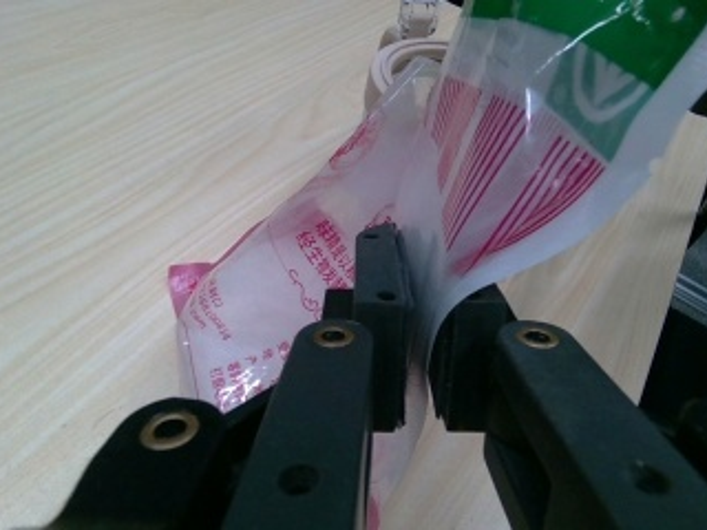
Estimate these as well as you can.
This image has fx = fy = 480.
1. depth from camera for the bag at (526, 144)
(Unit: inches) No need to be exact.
Somewhere near 3 in.
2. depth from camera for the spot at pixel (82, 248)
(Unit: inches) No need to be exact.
Somewhere near 9 in.
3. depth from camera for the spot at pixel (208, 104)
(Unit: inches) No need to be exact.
Somewhere near 13 in.
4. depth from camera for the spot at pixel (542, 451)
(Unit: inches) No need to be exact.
Somewhere near 2 in.
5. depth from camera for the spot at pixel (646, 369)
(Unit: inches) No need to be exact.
Somewhere near 9 in.
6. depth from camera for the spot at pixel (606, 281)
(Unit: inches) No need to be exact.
Somewhere near 11 in.
